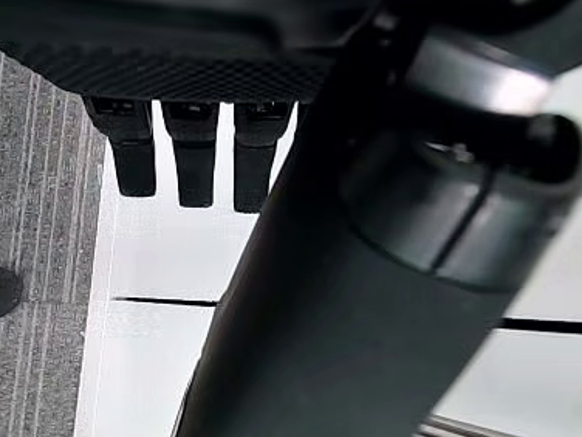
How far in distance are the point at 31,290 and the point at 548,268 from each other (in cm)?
56.9

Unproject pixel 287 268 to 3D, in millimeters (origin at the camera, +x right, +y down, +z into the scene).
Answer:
(0, 5, 48)

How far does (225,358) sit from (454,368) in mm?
26

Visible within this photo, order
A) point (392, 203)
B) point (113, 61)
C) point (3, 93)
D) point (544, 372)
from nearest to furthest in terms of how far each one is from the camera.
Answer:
point (392, 203) < point (113, 61) < point (544, 372) < point (3, 93)

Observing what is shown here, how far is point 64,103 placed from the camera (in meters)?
0.58

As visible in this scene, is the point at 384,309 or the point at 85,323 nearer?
the point at 384,309

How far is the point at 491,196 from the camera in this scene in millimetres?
41

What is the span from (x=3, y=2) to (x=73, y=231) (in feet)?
1.93

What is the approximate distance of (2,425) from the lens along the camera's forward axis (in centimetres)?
49.9

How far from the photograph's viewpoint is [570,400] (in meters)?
0.11

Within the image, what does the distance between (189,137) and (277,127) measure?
28 millimetres

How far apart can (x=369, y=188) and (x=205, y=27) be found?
0.02m

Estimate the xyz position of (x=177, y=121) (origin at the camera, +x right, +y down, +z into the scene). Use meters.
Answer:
(-0.032, -0.027, 0.126)

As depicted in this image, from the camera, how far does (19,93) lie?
0.55 meters

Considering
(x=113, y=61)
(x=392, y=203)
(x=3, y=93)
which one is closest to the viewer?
(x=392, y=203)

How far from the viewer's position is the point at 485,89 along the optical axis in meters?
0.04

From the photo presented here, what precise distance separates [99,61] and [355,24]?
0.139ft

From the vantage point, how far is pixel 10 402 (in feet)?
1.66

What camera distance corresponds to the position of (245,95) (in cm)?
8.5

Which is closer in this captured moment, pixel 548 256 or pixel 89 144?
pixel 548 256

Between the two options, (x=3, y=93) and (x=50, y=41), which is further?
(x=3, y=93)

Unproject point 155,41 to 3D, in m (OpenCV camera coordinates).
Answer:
(-0.015, -0.020, 0.052)

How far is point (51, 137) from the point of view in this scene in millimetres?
570
